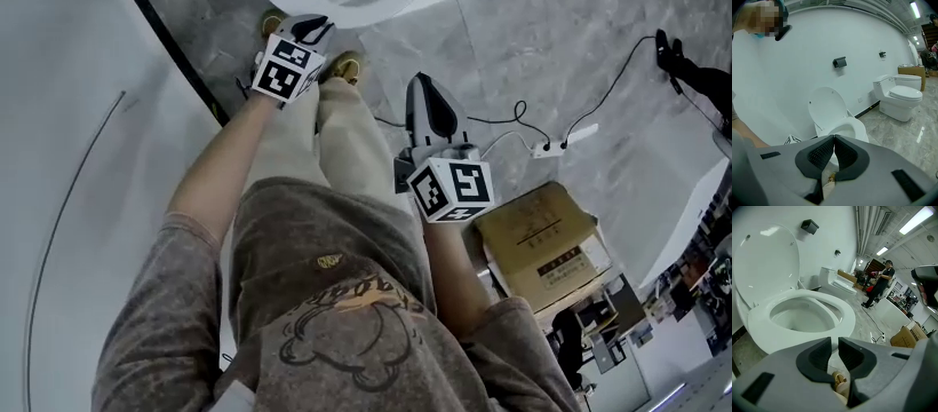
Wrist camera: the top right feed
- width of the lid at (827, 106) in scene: 0.364 meters.
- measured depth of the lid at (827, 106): 0.615 meters.
